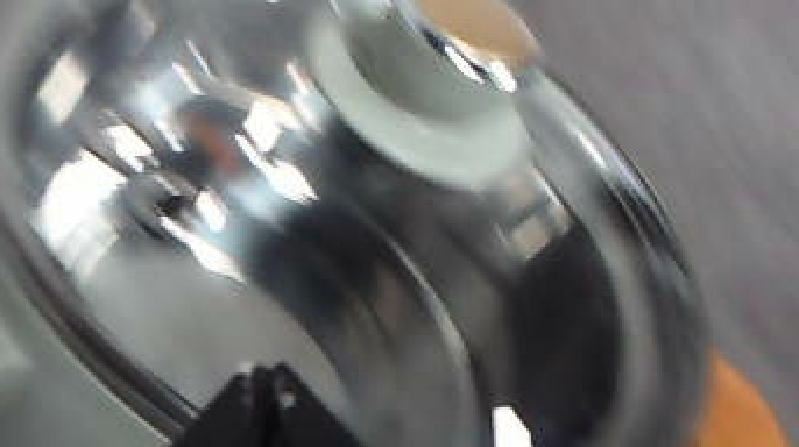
| fingers to the lid at (x=294, y=233) forward along the gripper's pointing direction (centimetres) | 28.3 |
| the lid at (x=294, y=233) lateral offset from the fingertips (centimetres; use signs: + is right) | 1.2 |
